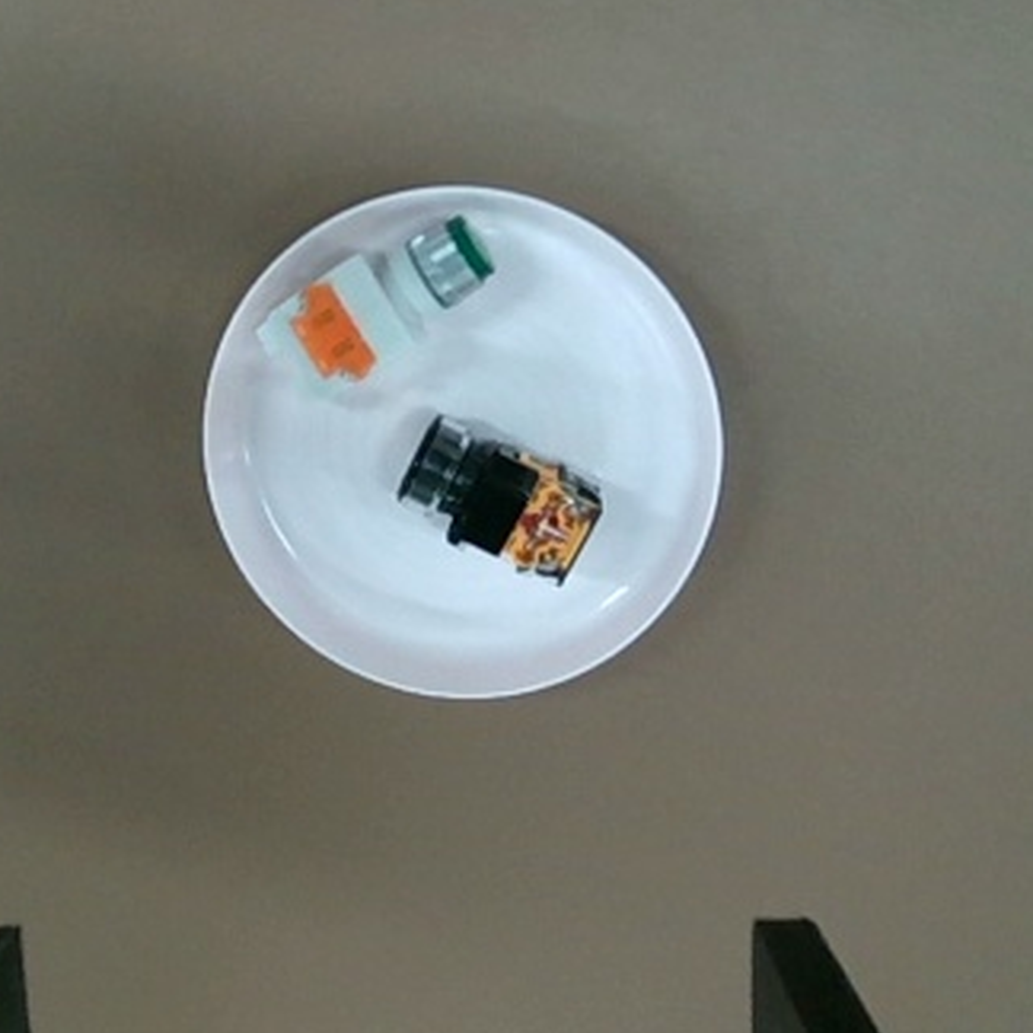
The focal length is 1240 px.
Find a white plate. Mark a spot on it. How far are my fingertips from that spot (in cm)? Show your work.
Where the fingertips would meet: at (388, 945), depth: about 16.4 cm
White plate: at (572, 355), depth: about 43.4 cm
Forward = object depth - fingertip depth = 43.4 - 16.4 = 27.0 cm
Right of the fingertips: about 4.7 cm
Down from the fingertips: about -10.9 cm
Straight-line distance = sqrt(forward^2 + right^2 + down^2) = sqrt(27.0^2 + 4.7^2 + (-10.9)^2) = 29.5 cm
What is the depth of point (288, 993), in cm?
51.8
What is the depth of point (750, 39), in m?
0.406
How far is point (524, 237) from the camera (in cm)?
42.3
